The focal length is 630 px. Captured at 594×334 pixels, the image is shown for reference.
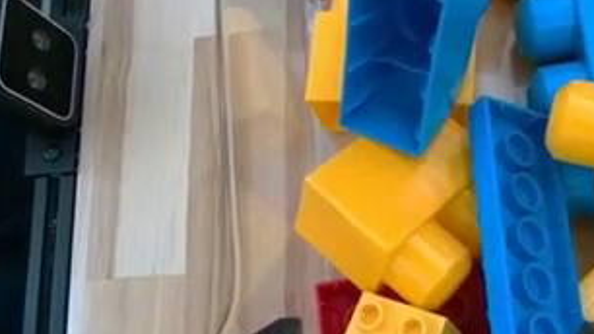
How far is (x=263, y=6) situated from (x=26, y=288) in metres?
0.17

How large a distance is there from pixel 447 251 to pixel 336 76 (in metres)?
0.08

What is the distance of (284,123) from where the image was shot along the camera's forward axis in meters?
0.29

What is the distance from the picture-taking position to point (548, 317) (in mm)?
173

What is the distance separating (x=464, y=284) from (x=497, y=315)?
4.6 centimetres

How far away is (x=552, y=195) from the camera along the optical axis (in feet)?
0.66

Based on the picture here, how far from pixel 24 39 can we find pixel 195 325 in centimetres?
13.8

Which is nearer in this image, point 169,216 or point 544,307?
point 544,307

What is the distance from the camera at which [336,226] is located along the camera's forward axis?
0.702ft

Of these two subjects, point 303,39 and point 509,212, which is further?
point 303,39

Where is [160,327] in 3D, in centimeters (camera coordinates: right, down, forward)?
(-5.8, 6.9, 27.4)

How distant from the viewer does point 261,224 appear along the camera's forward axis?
0.28m

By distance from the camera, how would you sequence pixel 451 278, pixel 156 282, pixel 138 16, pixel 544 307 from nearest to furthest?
pixel 544 307 → pixel 451 278 → pixel 156 282 → pixel 138 16

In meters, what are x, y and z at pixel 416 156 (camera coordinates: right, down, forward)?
(0.041, -0.003, 0.211)

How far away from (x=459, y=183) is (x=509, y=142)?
22 mm

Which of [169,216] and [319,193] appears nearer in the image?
[319,193]

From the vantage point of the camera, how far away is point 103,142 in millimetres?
310

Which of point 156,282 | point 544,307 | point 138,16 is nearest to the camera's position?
point 544,307

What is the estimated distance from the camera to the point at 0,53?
0.891 ft

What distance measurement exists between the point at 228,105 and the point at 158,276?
82mm

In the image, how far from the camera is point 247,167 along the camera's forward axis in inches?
11.24

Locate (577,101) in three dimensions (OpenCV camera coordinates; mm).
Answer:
(84, -20, 184)

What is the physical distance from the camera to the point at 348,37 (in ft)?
0.65
